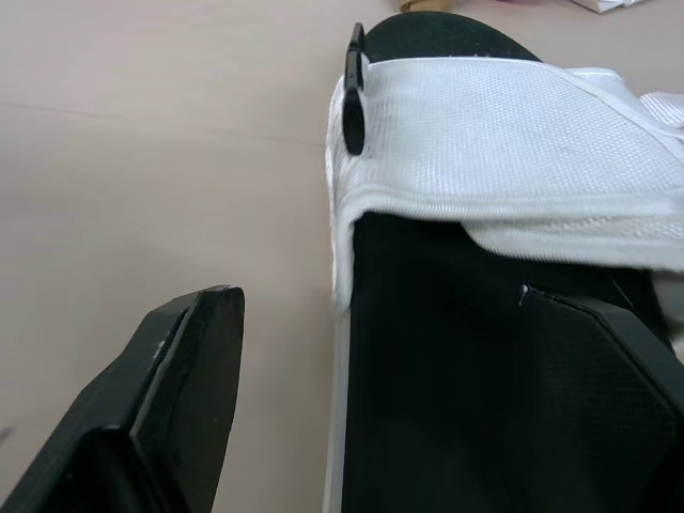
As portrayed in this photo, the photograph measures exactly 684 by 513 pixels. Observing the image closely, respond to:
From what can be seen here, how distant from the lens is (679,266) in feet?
0.351

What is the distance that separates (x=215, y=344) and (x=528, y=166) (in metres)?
0.097

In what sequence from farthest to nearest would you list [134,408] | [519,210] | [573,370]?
[519,210], [573,370], [134,408]

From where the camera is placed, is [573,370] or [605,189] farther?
[605,189]

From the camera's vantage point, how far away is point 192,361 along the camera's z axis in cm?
6.6

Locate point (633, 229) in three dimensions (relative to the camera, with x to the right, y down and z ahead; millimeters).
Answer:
(78, -8, 110)

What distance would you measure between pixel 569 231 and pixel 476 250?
25mm

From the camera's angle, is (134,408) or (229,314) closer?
(134,408)

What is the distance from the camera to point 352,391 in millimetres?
98

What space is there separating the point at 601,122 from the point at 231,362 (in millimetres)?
134

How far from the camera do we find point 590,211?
0.360 feet

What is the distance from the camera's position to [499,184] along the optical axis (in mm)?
112

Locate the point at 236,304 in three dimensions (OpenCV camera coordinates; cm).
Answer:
(-2.4, 1.0, 9.5)

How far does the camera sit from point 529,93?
0.139 metres

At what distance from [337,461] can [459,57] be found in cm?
13.7

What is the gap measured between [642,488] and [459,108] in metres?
0.111

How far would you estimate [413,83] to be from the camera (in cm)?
14.0

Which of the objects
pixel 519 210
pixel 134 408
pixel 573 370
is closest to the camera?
pixel 134 408

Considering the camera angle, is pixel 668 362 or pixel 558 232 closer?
pixel 668 362

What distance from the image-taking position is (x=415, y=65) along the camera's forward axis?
14.4 cm

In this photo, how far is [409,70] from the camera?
0.470 feet

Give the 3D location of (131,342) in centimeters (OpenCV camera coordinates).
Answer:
(-3.4, 1.3, 6.6)

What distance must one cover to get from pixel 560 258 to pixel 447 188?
0.035 m
